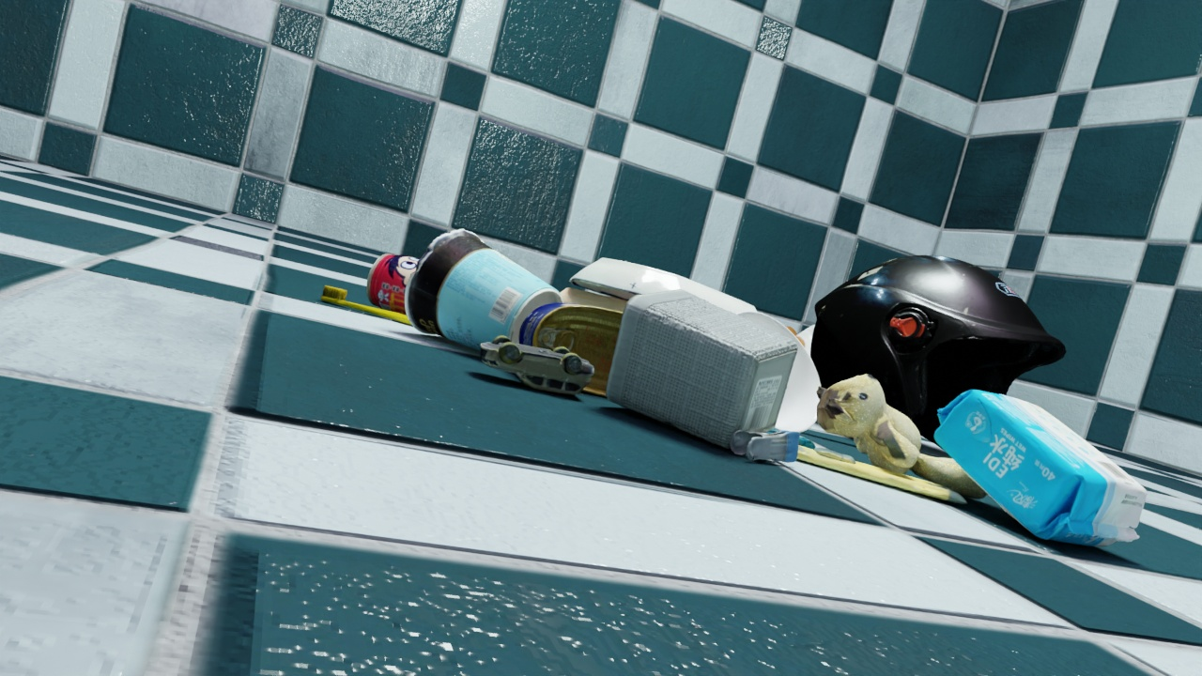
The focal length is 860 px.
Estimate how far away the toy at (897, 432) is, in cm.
71.2
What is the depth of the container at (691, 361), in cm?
67.1
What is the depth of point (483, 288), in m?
0.756
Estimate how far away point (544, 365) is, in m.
0.663
